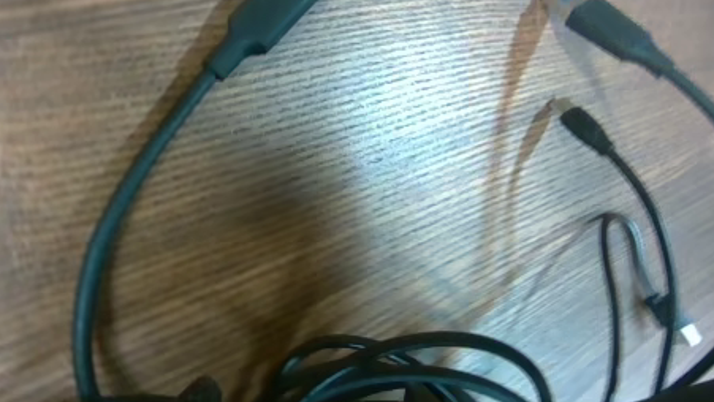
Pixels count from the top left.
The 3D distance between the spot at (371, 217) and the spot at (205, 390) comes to 0.082 metres.
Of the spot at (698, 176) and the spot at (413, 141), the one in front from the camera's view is the spot at (413, 141).
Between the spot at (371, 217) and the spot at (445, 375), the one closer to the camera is the spot at (445, 375).
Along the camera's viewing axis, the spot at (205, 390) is 0.082 metres out.
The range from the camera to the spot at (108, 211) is 0.106 metres.
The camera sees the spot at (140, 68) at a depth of 0.110 metres.
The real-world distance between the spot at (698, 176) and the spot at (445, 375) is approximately 0.249 metres.
